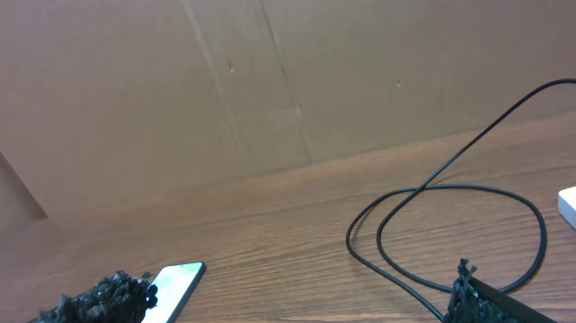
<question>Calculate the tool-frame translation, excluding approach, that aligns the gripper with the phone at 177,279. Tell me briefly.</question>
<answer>Shift 0.170 m to the left and 0.242 m down.</answer>
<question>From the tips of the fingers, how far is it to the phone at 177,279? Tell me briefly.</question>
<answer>The phone at 177,279 lies roughly 0.397 m from the fingertips.</answer>
